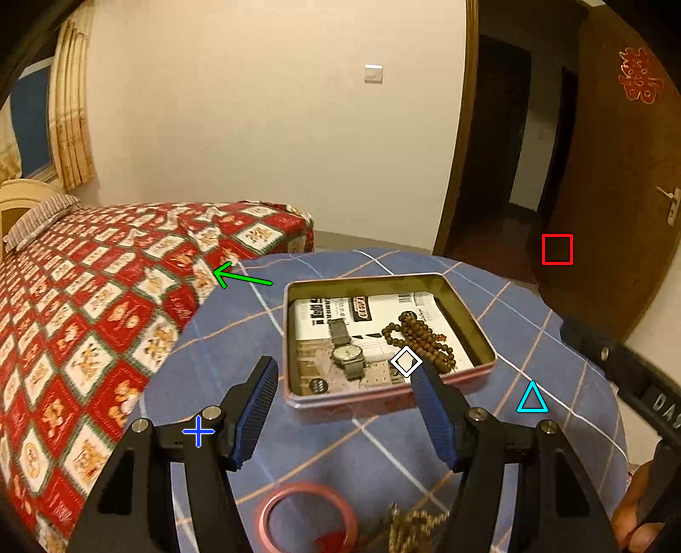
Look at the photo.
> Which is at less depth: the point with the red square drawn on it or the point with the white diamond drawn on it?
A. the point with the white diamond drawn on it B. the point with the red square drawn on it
A
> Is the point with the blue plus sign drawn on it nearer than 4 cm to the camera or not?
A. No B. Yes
A
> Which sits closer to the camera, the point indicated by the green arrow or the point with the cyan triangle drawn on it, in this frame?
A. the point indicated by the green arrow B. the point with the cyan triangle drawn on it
B
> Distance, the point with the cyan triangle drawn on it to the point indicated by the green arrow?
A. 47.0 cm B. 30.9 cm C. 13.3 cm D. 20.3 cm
A
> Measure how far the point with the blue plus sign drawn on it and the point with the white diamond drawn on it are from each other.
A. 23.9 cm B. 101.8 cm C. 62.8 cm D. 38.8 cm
A
